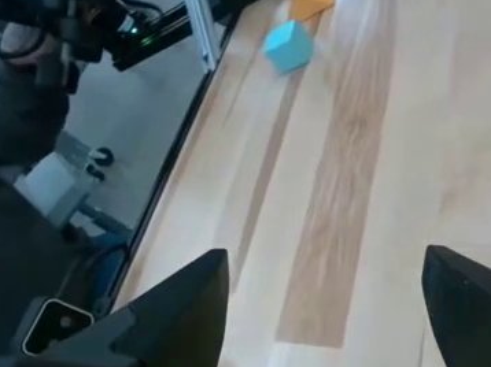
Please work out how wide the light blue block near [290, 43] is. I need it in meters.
About 0.041 meters.
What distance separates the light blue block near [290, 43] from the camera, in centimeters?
I'd estimate 38.9 centimeters.
